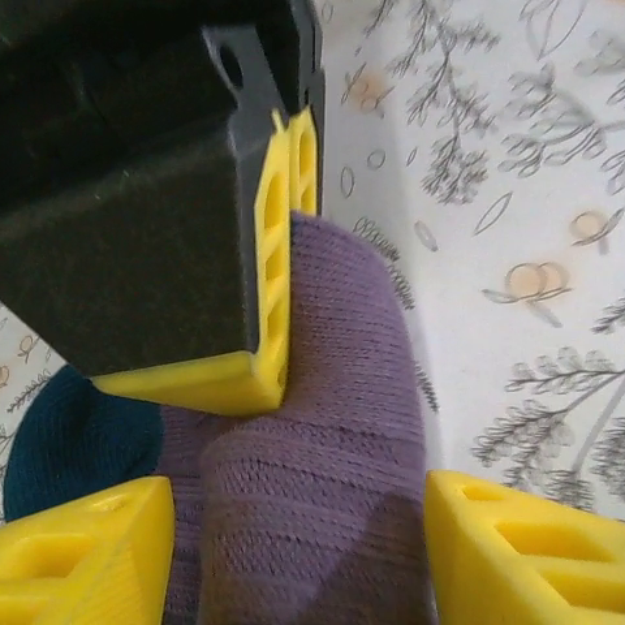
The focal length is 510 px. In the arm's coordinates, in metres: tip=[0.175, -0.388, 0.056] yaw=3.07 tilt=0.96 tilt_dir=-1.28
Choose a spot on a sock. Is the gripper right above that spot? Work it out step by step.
Sock: at (305, 520)
Going straight down, the gripper lands at: (294, 499)
Error right in the picture ~ 0.002 m
Error up in the picture ~ -0.004 m
Picture right, in the arm's axes = (cos(yaw), sin(yaw)) = (cos(3.07), sin(3.07)) = (-0.997, 0.072)
Picture up, in the arm's axes = (-sin(yaw), cos(yaw)) = (-0.072, -0.997)
Move = error right * picture right + error up * picture up = 0.002 * (-0.997, 0.072) + (-0.004) * (-0.072, -0.997) = (-0.002, 0.004) m
Goal = tip + move = (0.175, -0.388) + (-0.002, 0.004) = (0.173, -0.384) m
Length of the move = sqrt((-0.002)**2 + 0.004**2) = 0.004 m
Lined up (within 0.02 m)? 0.004 < 0.02, so yes
